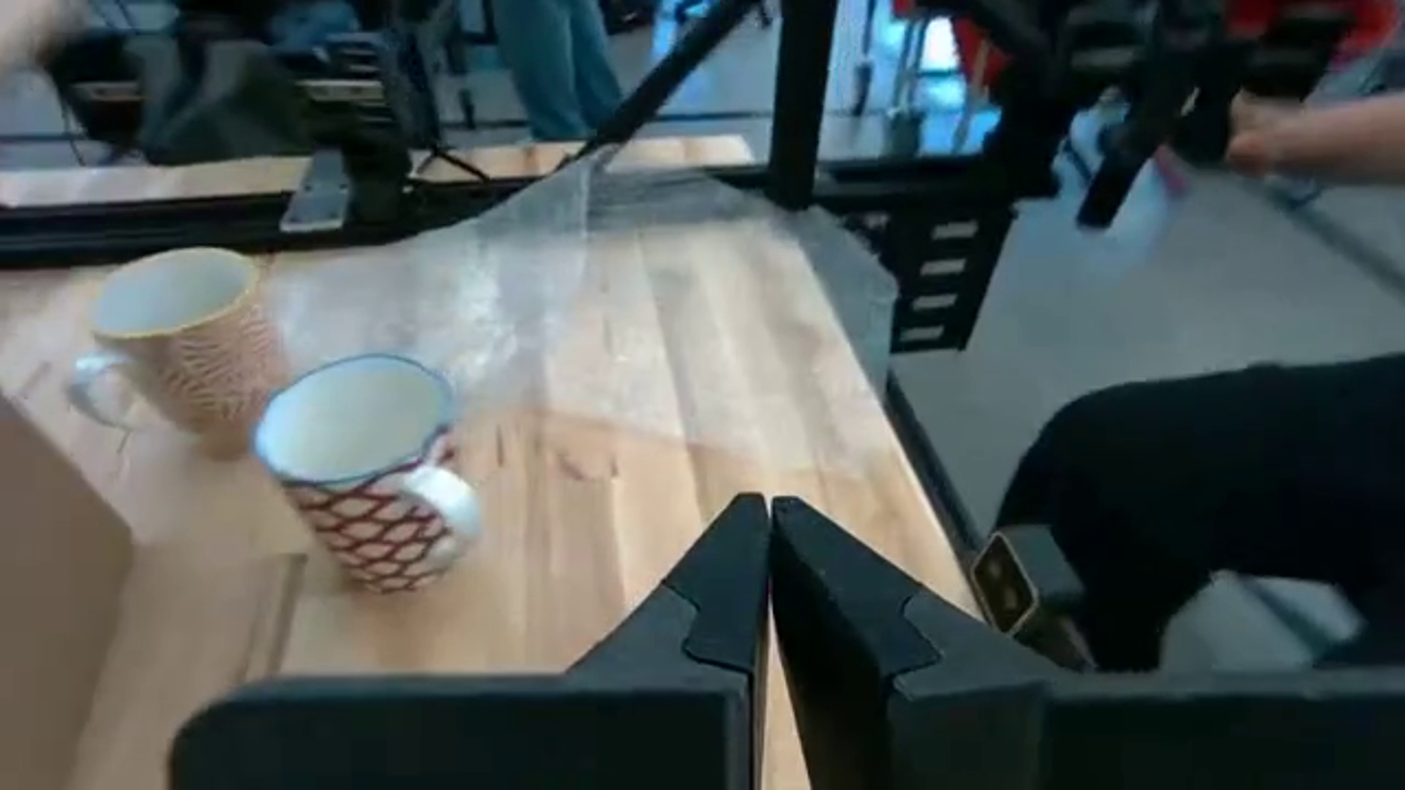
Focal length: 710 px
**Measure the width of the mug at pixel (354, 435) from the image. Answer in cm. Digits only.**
8.2

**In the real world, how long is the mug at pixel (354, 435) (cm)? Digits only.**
11.8

